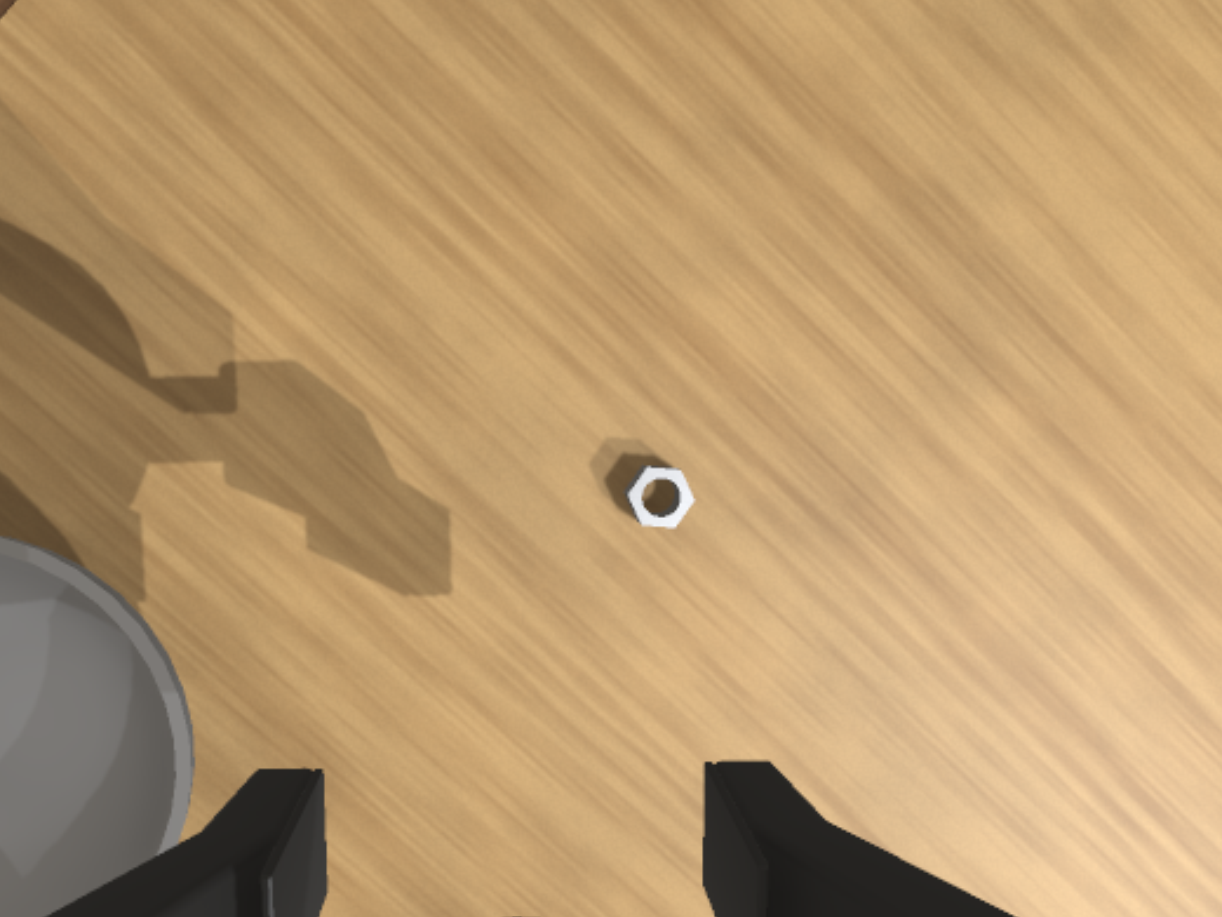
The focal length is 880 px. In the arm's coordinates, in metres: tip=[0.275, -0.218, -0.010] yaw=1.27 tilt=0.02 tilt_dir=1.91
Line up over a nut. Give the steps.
Nut: pixel (677, 504)
Where the gripper would land: (507, 673)
Gap right in the picture ≈ 0.038 m
Gap up in the picture ≈ 0.039 m
Picture right, in the arm's axes = (cos(yaw), sin(yaw)) = (cos(1.27), sin(1.27)) = (0.296, 0.955)
Picture up, in the arm's axes = (-sin(yaw), cos(yaw)) = (-0.955, 0.296)
Move = gap right × picture right + gap up × picture up = 0.038 × (0.296, 0.955) + 0.039 × (-0.955, 0.296) = (-0.026, 0.048) m
Target = tip + move = (0.275, -0.218) + (-0.026, 0.048) = (0.249, -0.170) m
Distance to move = √((-0.026)² + 0.048²) = 0.055 m
Already lined up (within 0.02 m)? 0.055 ≥ 0.02, so no
